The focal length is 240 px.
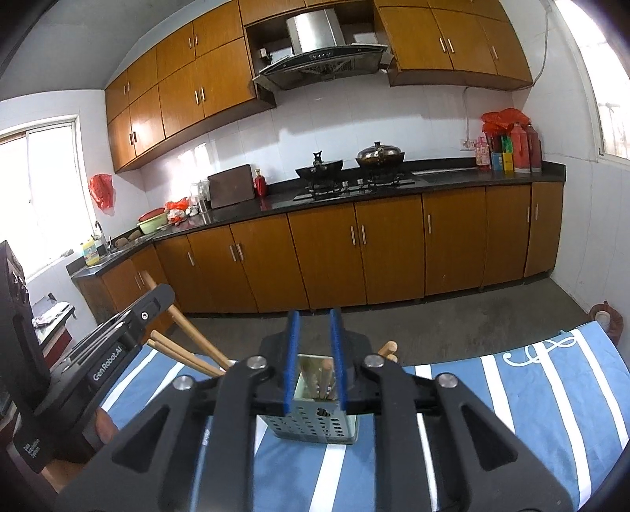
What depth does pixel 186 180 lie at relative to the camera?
1.957 meters

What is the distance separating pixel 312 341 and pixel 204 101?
1757 mm

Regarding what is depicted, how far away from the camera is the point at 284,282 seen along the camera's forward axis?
1540mm

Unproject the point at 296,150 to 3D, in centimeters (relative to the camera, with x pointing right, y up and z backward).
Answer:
(-13.4, 81.2, -171.8)

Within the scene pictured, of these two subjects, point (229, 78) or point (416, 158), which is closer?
point (229, 78)

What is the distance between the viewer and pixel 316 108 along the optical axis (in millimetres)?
1565

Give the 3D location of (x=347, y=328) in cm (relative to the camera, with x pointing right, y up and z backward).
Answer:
(20.9, -43.8, -143.4)

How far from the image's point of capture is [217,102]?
4.253 ft

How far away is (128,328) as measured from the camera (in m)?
0.102

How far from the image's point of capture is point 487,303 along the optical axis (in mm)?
1254

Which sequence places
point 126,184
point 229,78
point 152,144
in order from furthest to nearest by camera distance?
point 126,184 → point 152,144 → point 229,78

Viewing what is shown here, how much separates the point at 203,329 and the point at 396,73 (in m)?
2.288

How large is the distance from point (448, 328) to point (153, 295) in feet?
4.704

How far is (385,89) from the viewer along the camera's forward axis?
1.418m

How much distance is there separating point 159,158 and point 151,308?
8.119 feet

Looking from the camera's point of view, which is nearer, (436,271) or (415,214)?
(415,214)

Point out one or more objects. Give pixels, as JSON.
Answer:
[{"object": "striped cloth", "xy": [512, 394]}]

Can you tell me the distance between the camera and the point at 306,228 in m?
1.362
